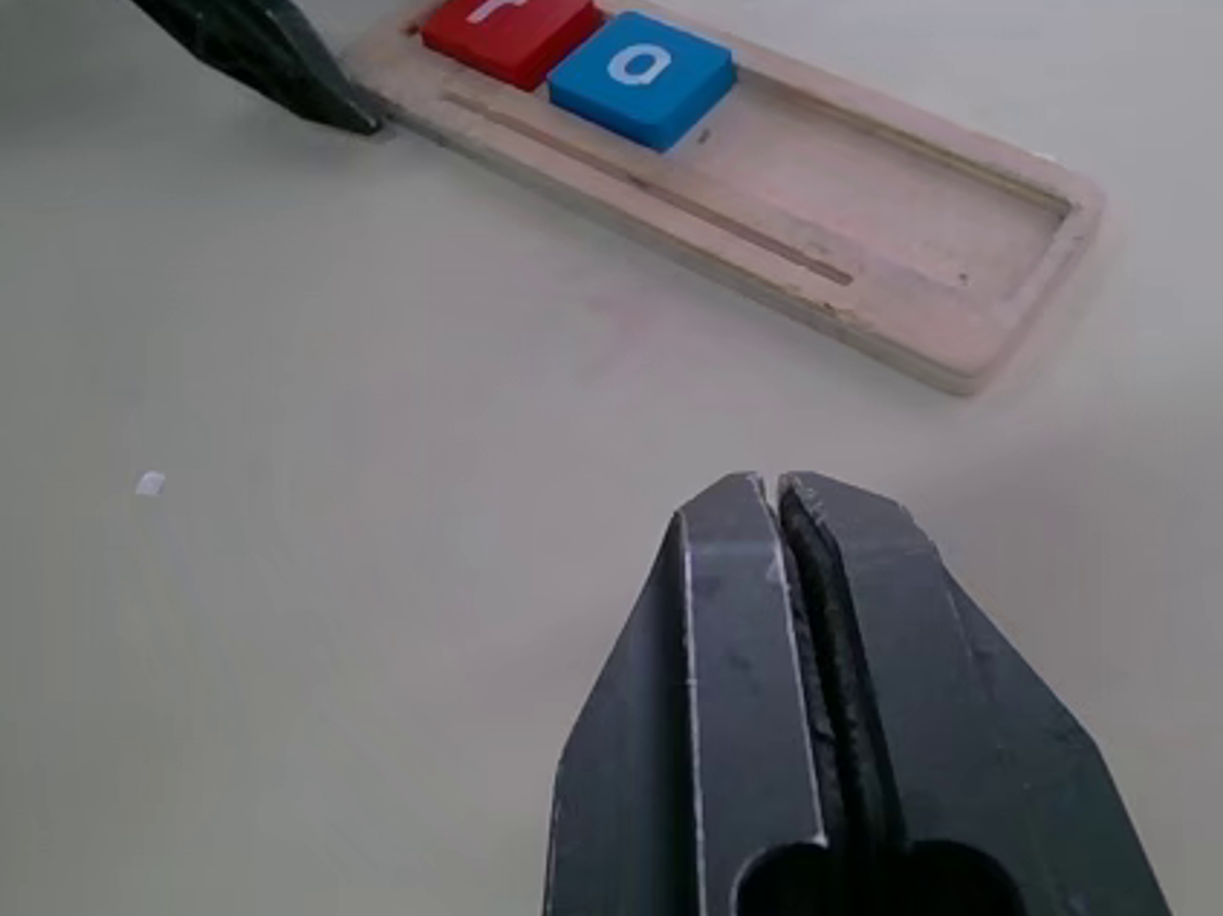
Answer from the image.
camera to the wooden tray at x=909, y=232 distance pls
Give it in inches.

The depth is 9.3 in.

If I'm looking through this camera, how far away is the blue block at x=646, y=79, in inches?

Depth: 10.0 in.

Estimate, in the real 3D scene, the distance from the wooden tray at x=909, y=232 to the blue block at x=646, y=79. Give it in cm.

They're about 6.9 cm apart.

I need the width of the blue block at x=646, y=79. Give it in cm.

The blue block at x=646, y=79: about 3.4 cm.

